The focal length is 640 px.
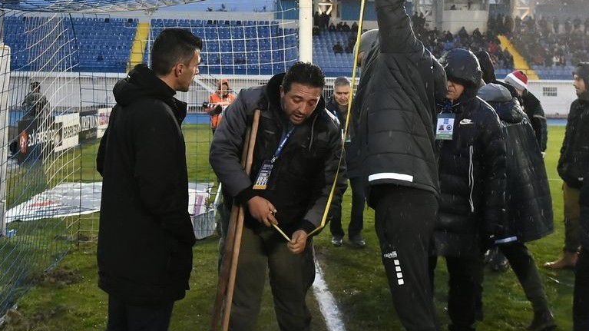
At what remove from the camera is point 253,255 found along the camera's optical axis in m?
3.46

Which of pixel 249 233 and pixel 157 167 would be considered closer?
pixel 157 167

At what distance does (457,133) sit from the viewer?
3.64 m

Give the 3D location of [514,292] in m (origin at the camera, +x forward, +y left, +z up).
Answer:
(5.20, -1.83, -1.05)

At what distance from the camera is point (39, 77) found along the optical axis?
642cm

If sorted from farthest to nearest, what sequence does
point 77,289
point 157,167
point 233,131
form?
point 77,289
point 233,131
point 157,167

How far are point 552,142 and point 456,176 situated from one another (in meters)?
16.3

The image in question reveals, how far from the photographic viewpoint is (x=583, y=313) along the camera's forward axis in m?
3.82

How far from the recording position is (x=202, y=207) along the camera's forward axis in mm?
7525

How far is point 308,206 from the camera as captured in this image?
3591 mm

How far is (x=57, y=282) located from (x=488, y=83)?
393cm

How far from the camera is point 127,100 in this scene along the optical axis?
280 cm

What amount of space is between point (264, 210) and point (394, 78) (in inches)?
36.7

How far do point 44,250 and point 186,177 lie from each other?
3.91m

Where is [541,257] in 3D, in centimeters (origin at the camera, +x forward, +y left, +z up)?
(632, -250, -93)

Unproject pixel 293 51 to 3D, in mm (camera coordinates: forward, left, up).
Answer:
(6274, 2, 1109)

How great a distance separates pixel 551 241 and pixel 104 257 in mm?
5595

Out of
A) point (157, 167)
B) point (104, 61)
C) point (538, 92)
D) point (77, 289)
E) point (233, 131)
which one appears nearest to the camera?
point (157, 167)

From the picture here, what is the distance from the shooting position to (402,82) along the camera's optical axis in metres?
2.96

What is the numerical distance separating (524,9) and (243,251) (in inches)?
1464

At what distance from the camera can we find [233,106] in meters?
3.46

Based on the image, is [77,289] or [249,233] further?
[77,289]

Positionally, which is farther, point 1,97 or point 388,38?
point 1,97
